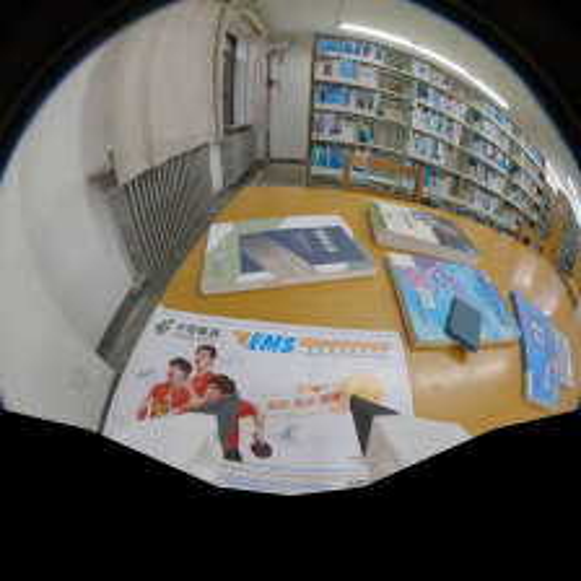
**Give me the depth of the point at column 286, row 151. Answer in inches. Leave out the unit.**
142

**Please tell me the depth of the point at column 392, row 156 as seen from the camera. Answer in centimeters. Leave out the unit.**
182

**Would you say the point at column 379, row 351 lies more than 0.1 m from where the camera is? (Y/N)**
Y.

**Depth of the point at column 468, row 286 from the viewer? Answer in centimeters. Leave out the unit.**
31

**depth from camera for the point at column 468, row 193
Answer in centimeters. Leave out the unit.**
180

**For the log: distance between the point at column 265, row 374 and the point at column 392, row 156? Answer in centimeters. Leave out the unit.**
241

